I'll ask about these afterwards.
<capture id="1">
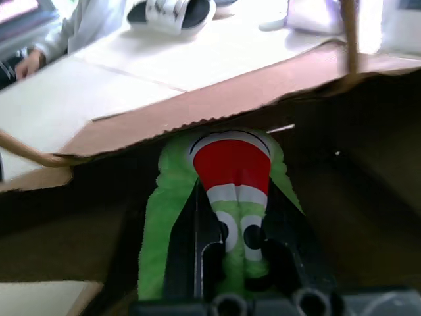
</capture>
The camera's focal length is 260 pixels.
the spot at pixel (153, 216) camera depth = 92 mm
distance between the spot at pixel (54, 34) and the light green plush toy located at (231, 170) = 984 mm
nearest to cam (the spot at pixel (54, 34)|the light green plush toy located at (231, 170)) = The light green plush toy located at (231, 170)
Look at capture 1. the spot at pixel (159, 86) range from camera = 365 mm
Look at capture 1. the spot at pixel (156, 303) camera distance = 53 mm
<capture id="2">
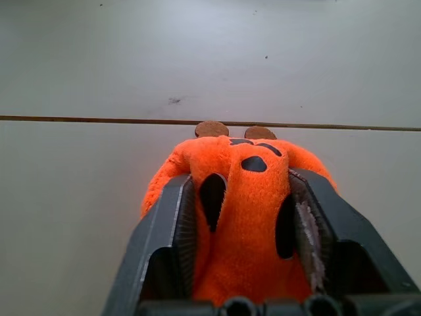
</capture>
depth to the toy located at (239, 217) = 80 mm
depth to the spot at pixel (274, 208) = 80 mm
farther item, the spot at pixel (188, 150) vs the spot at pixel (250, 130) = The spot at pixel (250, 130)
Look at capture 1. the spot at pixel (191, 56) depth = 407 mm
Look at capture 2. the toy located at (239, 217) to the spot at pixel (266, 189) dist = 12 mm
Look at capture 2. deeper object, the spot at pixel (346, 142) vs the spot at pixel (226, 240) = The spot at pixel (346, 142)
